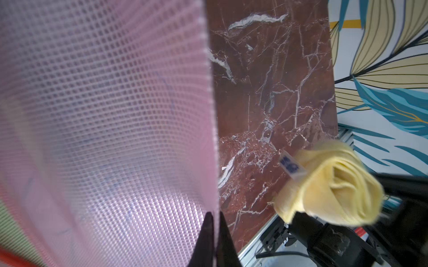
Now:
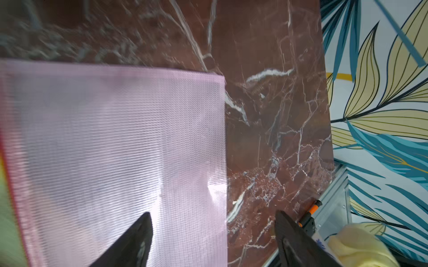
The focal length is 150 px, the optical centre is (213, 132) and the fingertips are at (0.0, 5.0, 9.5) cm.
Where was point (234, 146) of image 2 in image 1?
[218, 106]
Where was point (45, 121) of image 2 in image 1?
out of view
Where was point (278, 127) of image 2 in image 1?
[270, 85]
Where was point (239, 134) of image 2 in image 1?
[223, 93]
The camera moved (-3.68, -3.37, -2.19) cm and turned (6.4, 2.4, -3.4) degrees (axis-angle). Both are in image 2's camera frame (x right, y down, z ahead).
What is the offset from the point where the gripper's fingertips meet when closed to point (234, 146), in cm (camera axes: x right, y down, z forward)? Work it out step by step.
Same point in image 1: (218, 106)
Lens distortion: small, but non-square pixels can throw off triangulation
Estimated depth ≈ 26.2 cm
Right of the camera ≈ 3.7 cm
Down from the camera ≈ 2.2 cm
Offset = (right, down, depth) - fingertips = (3.7, 2.2, 26.2) - (0.0, 5.0, 9.5) = (3.7, -2.8, 16.7) cm
Between the fingers? no
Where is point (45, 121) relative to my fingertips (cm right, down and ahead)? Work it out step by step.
Same point in image 1: out of view, so can't triangulate
Estimated depth ≈ 14.6 cm
Right of the camera = (x - centre x) · depth / focal length = (45 - 213) · 14.6 / 150 = -16.4 cm
Down from the camera = (y - centre y) · depth / focal length = (121 - 132) · 14.6 / 150 = -1.1 cm
Offset = (right, down, depth) - fingertips = (-16.4, -1.1, 14.6) - (0.0, 5.0, 9.5) = (-16.4, -6.1, 5.1) cm
Between the fingers? no
